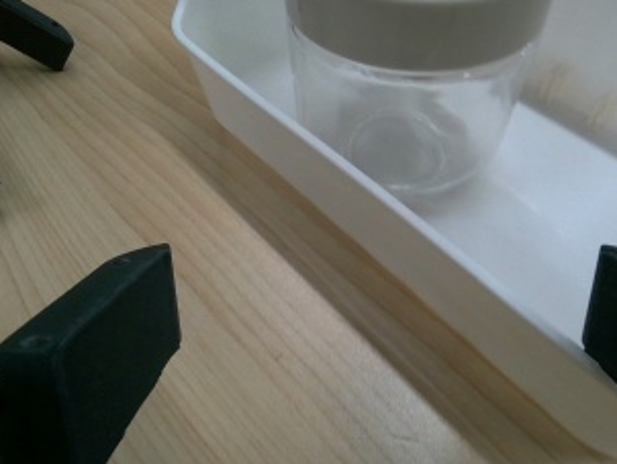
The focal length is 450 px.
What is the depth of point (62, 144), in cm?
20.8
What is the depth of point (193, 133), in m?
0.210
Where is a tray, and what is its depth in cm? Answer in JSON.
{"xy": [489, 250], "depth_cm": 16.9}
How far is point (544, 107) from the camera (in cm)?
21.0
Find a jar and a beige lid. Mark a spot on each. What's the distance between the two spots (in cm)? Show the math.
Jar: at (409, 58), depth ≈ 11.2 cm
Beige lid: at (393, 29), depth ≈ 10.8 cm
Difference across the image ≈ 0.7 cm
Depth difference = 11.2 - 10.8 = 0.4 cm
Total distance = √(difference across the image² + depth difference²) = √(0.7² + 0.4²) = 0.8 cm
